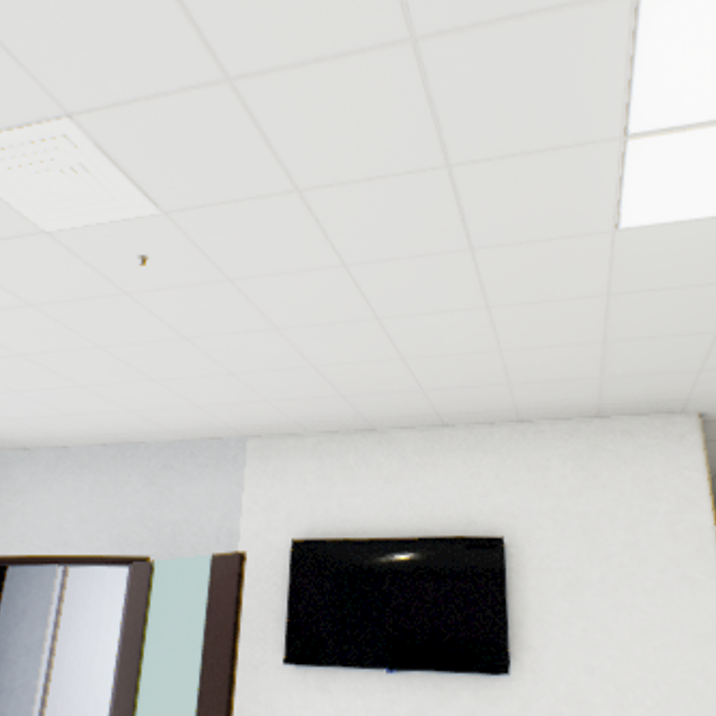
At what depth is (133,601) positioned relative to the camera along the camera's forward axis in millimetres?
4792

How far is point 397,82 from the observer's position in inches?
72.5

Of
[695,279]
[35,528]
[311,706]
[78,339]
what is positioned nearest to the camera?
[695,279]

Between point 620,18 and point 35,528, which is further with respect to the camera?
point 35,528

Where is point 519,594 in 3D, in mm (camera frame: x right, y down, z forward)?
(1005, 1477, 4186)

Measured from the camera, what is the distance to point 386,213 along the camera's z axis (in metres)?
2.39

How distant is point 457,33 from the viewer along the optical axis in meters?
1.69

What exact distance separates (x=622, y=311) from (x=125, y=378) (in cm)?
274

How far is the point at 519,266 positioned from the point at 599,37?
109 centimetres

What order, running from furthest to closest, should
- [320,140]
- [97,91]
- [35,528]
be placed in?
[35,528]
[320,140]
[97,91]

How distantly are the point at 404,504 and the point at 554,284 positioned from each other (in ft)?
7.44

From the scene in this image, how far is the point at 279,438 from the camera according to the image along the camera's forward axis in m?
5.07

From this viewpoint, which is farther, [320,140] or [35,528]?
[35,528]

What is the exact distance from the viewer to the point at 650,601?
13.0 ft

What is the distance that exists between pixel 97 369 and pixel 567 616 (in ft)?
10.3

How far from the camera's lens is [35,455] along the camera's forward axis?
18.6ft

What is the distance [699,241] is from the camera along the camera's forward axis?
8.18ft

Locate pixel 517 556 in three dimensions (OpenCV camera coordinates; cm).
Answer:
(101, 126, 427)

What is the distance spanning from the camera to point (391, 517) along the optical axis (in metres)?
4.60

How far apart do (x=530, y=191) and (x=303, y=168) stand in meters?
0.74

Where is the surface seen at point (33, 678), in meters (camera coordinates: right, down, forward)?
(-2.96, 2.93, 6.12)

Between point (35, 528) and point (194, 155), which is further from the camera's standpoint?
point (35, 528)

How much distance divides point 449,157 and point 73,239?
1444 mm
